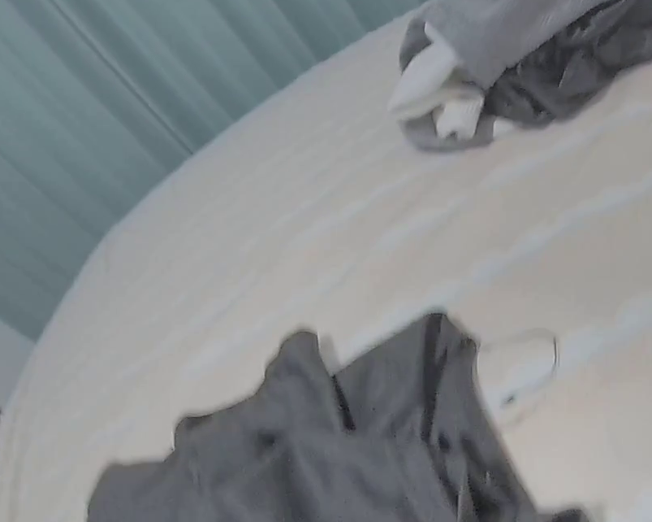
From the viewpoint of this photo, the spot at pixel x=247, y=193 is 25 inches away.
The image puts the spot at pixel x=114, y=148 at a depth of 68 inches.
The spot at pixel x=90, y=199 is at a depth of 73 inches.
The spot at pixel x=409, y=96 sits 13 inches from the camera.
